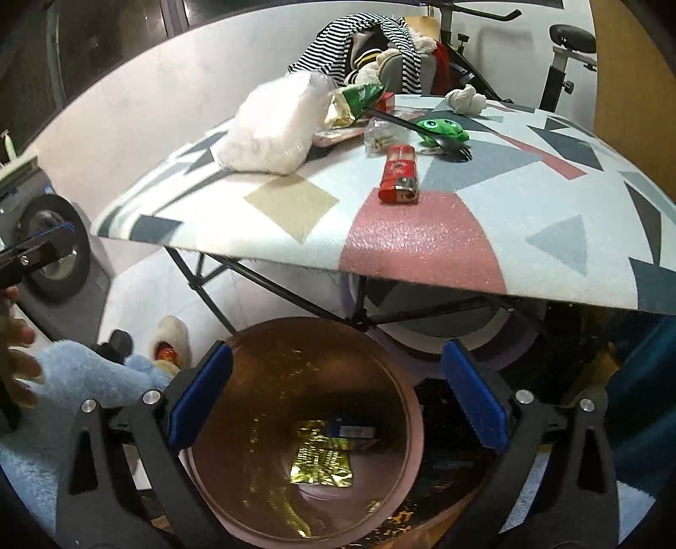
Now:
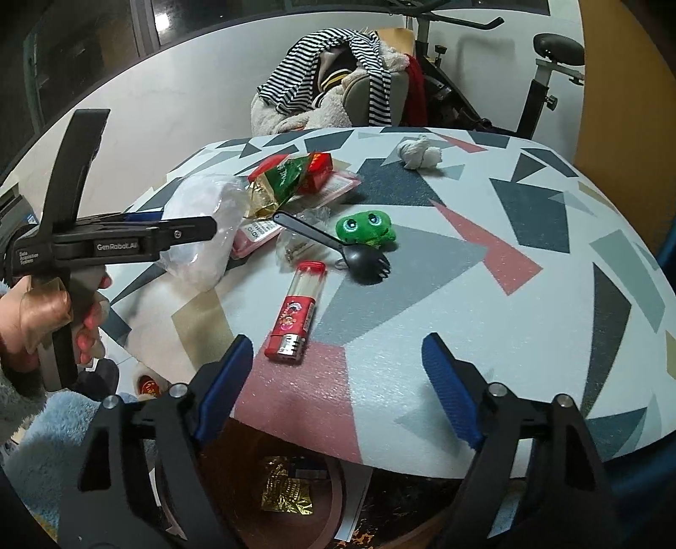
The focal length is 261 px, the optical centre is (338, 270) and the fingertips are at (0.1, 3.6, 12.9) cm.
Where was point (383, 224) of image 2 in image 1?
[458, 126]
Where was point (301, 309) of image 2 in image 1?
[407, 165]
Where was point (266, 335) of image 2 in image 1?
[372, 189]
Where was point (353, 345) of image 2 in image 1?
[463, 192]
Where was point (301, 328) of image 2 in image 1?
[412, 176]
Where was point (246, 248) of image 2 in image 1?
[329, 140]
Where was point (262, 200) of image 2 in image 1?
[338, 112]
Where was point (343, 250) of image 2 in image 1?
[431, 137]
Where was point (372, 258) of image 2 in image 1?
[455, 146]
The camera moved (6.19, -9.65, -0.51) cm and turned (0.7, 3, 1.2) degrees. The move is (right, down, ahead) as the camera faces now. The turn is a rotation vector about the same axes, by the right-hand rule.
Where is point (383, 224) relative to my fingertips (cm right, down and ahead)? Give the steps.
Match in image 1: (458, 126)
Lens distortion: too large to triangulate
Depth by eye: about 21.1 cm
Right of the camera: about 3.7 cm
Down from the camera: about -3.9 cm
From the fingertips = (right, down, depth) - fingertips = (3.7, -3.9, 21.1) - (0.1, 3.6, 12.9) = (3.6, -7.5, 8.2) cm
Between the fingers? no
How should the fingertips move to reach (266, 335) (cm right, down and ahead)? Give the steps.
Match in image 1: (372, 189)
Lens distortion: small
Without the rotation = (372, 189) rotated by (-0.7, -3, -1.2) degrees = (356, 192)
Disparity in y = 192 - 335 = -143 px
Pixels from centre = 192 - 270 = -78 px
Depth = (focal length * move down - pixels from centre * move ahead) / disparity = (261 * (-9.65) - (-78) * (-0.51)) / (-143) = (-2518.65 - 39.78) / (-143) = -2558.43 / (-143) = 17.9 cm
Right of the camera: about -5.2 cm
Down from the camera: about 4.6 cm
From the fingertips = (right, down, depth) - fingertips = (-5.2, 4.6, 17.9) - (0.1, 3.6, 12.9) = (-5.3, 1.0, 5.0) cm
Between the fingers? no
